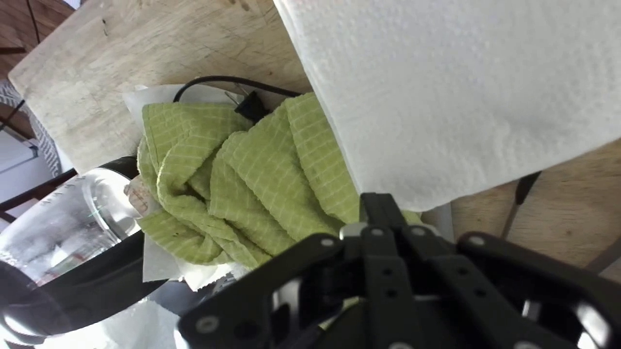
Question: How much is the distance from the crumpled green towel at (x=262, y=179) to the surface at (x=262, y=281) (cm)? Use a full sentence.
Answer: The distance separating the crumpled green towel at (x=262, y=179) and the surface at (x=262, y=281) is roughly 21.7 centimeters.

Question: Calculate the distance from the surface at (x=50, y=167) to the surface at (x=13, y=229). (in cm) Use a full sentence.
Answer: Taking depth into account, the surface at (x=50, y=167) and the surface at (x=13, y=229) are 343.8 centimeters apart.

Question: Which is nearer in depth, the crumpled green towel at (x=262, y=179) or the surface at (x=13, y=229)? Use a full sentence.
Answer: Weighing the crumpled green towel at (x=262, y=179) against the surface at (x=13, y=229) for camera distance, the nearer is the crumpled green towel at (x=262, y=179).

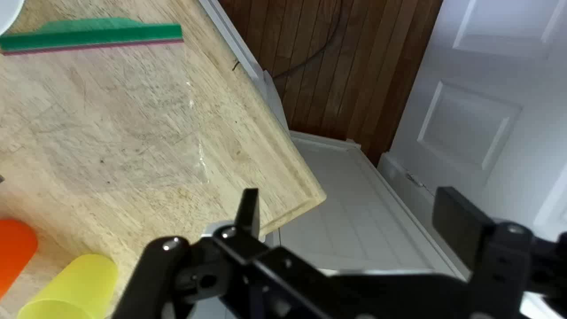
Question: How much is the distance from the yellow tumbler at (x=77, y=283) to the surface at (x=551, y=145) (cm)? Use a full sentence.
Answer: The distance separating the yellow tumbler at (x=77, y=283) and the surface at (x=551, y=145) is roughly 86.4 centimeters.

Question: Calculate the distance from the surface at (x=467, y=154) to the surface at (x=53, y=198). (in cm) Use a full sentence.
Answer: Taking depth into account, the surface at (x=467, y=154) and the surface at (x=53, y=198) are 95.5 centimeters apart.

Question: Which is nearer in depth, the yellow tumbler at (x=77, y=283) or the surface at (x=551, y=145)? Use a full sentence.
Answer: Weighing the yellow tumbler at (x=77, y=283) against the surface at (x=551, y=145) for camera distance, the nearer is the yellow tumbler at (x=77, y=283).

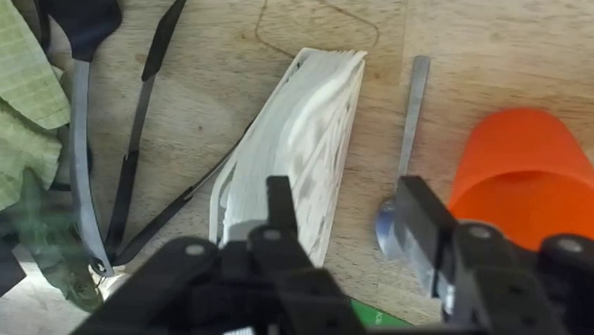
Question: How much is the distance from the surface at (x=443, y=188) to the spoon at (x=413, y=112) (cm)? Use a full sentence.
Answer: The distance separating the surface at (x=443, y=188) and the spoon at (x=413, y=112) is roughly 6.0 centimeters.

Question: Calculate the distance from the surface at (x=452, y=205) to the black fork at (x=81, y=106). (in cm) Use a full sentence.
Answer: Taking depth into account, the surface at (x=452, y=205) and the black fork at (x=81, y=106) are 27.4 centimeters apart.

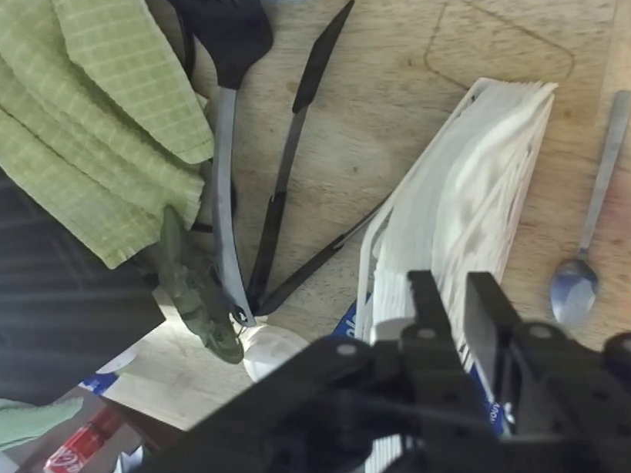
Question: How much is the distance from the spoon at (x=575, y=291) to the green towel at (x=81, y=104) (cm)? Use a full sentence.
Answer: The distance separating the spoon at (x=575, y=291) and the green towel at (x=81, y=104) is roughly 34.3 centimeters.

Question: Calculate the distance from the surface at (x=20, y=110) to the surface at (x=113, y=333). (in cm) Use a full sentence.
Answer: Taking depth into account, the surface at (x=20, y=110) and the surface at (x=113, y=333) are 21.1 centimeters apart.

